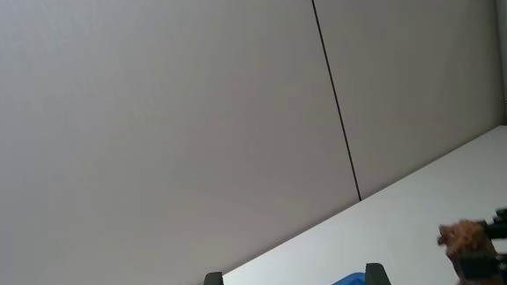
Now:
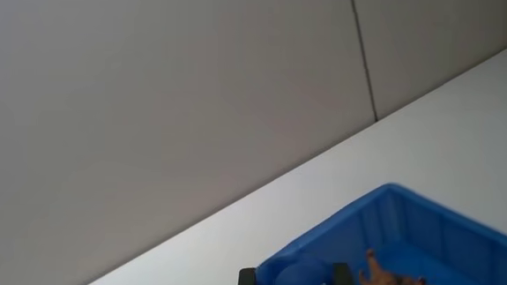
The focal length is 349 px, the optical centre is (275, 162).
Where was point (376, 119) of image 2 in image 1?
[359, 198]
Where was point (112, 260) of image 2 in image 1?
out of view
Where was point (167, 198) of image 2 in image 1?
[144, 274]
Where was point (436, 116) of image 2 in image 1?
[417, 198]
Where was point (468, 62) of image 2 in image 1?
[449, 145]
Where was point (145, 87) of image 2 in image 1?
[132, 167]
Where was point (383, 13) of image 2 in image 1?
[364, 101]
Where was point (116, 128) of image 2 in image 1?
[99, 204]
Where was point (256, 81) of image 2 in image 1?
[239, 162]
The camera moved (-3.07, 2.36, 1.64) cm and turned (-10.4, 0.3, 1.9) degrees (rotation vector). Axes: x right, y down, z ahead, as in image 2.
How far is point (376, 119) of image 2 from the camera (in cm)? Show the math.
Same point in image 1: (359, 198)
Lens distortion: small
With the camera's turn undone = (359, 198) rotated by (10.4, -0.3, -1.9) degrees = (357, 132)
Parallax in x = 357 − 376 = -19 px
Pixels from centre = 357 − 275 = 82 px
Depth = (focal length × move right − pixels from centre × move ahead) / parallax = (349 × (-3.07) − 82 × 1.64) / (-19) = (-1071.43 − 134.48) / (-19) = -1205.91 / (-19) = 63.5 cm
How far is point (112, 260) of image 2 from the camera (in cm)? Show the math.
Same point in image 1: out of view, so can't triangulate
Depth ≈ 48.8 cm
